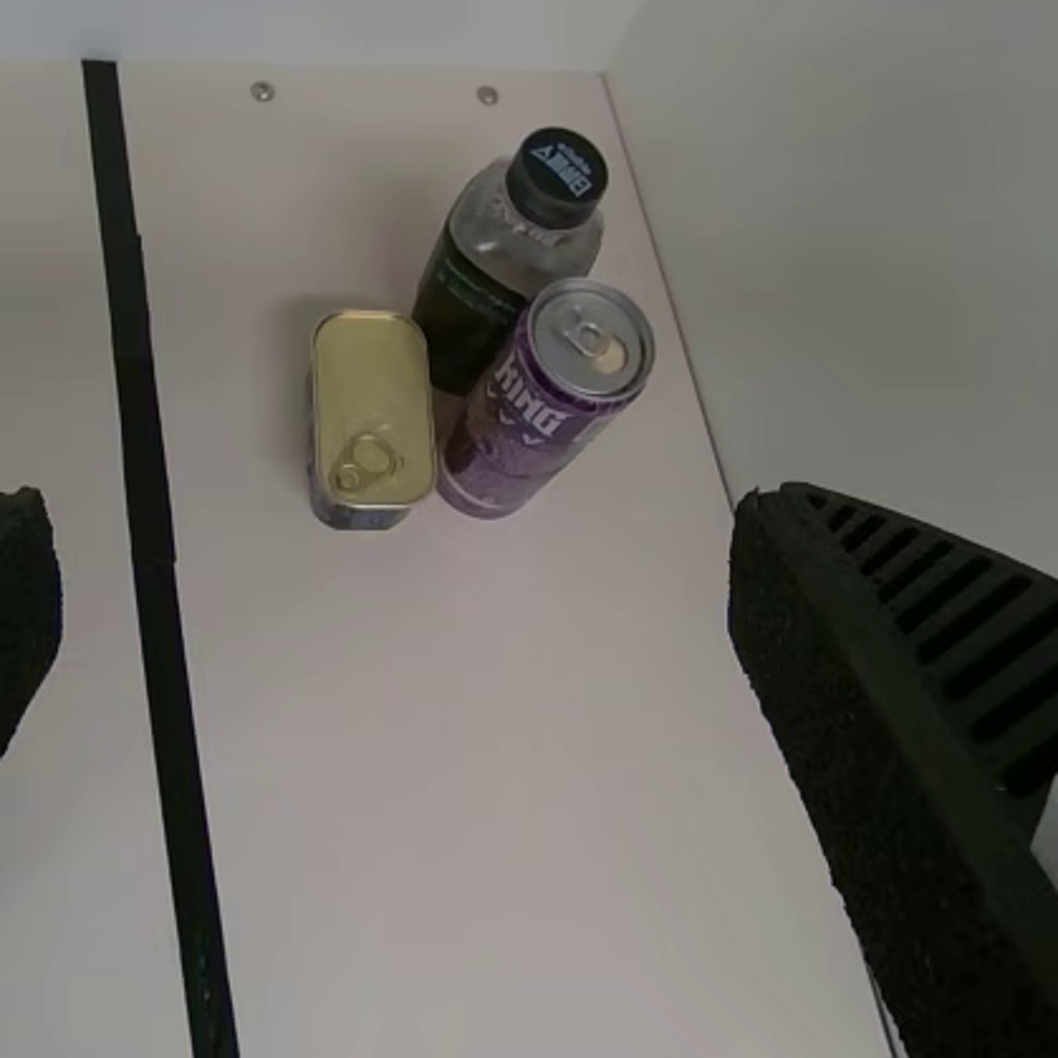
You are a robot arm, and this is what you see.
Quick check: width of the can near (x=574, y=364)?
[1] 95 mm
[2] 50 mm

[2] 50 mm

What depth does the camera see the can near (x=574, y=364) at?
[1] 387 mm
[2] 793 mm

[1] 387 mm

